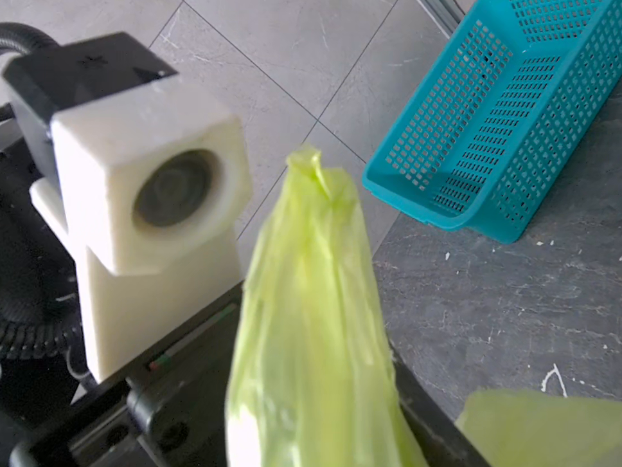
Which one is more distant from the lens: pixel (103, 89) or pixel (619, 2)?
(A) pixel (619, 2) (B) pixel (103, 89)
A

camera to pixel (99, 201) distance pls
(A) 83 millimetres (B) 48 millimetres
A

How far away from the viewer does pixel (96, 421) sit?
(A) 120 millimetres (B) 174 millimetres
A

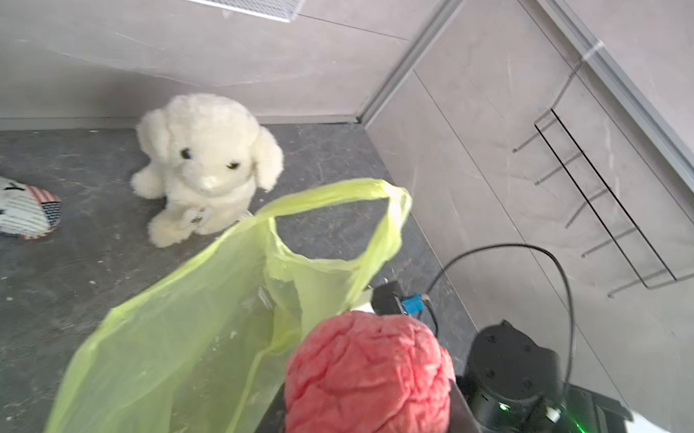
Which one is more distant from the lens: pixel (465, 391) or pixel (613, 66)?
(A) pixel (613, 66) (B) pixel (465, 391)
A

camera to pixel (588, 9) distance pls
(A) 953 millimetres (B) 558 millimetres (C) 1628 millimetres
B

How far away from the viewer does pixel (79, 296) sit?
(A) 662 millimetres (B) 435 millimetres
B

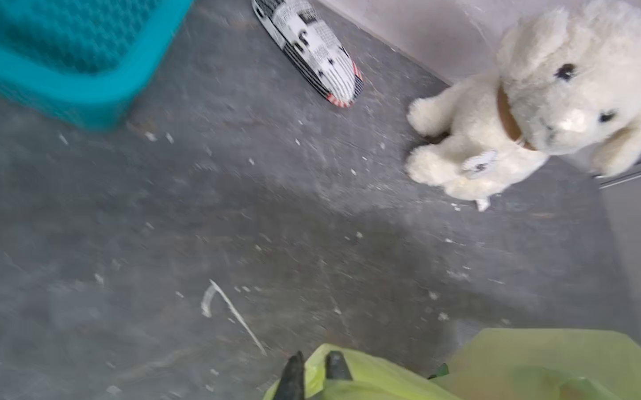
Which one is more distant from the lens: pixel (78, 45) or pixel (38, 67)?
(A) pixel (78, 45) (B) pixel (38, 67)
A

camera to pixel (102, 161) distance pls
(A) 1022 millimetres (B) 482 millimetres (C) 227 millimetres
C

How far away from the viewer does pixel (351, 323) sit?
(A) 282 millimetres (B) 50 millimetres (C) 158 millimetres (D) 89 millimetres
A

